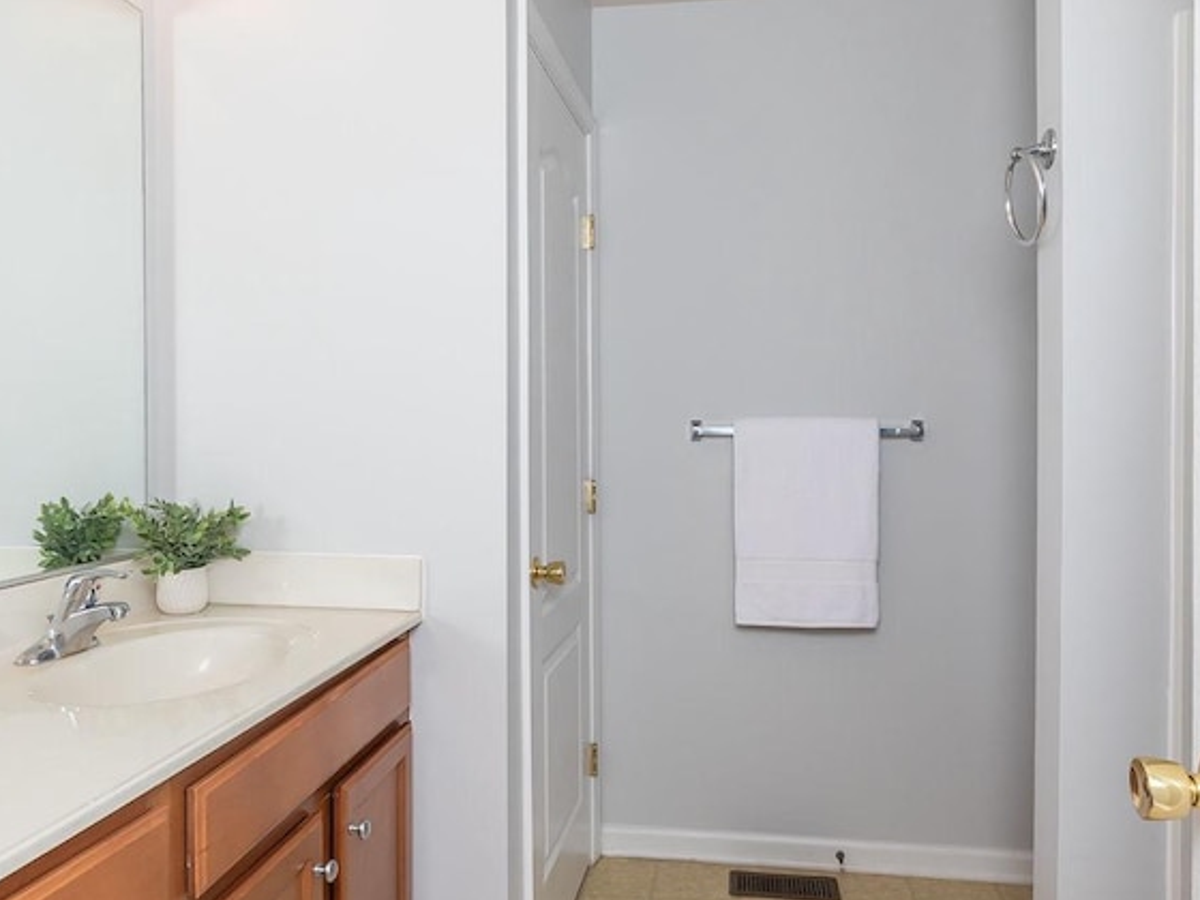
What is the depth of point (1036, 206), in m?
1.91
